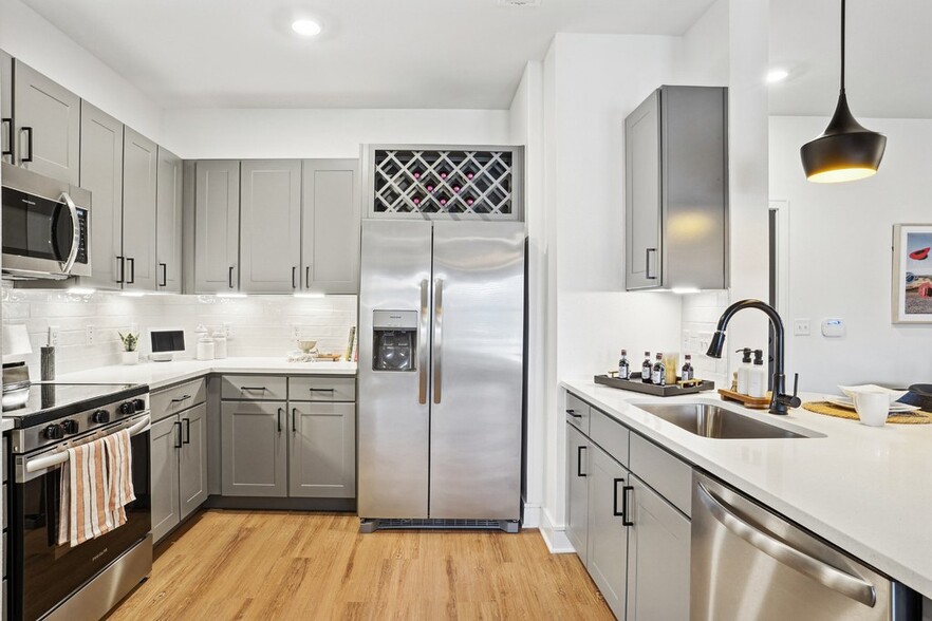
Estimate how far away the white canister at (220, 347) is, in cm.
378.1
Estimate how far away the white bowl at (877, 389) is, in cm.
186.2
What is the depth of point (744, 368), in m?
2.061
